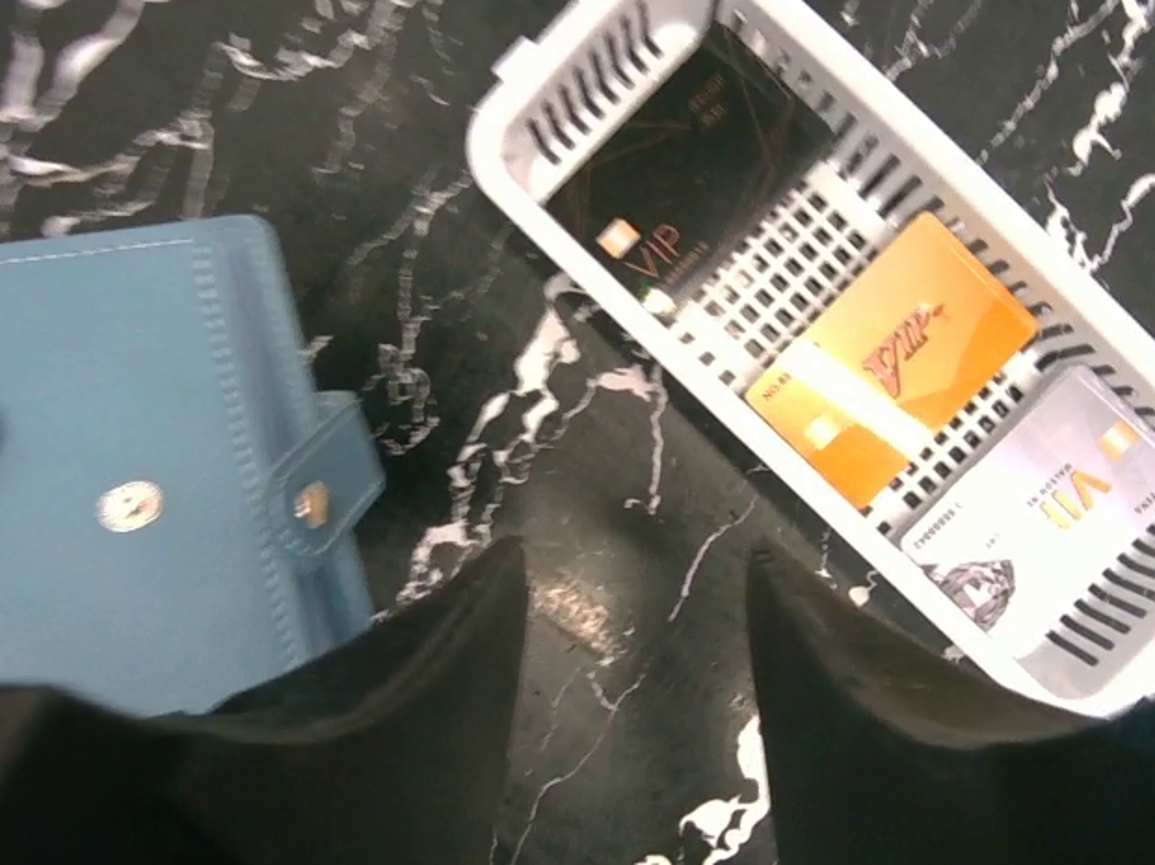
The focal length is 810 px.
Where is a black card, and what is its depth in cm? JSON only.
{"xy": [679, 185], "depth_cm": 26.8}
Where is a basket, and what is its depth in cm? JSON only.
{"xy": [581, 75], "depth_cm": 26.2}
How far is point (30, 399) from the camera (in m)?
0.152
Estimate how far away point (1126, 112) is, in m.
0.281
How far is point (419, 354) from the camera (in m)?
0.289
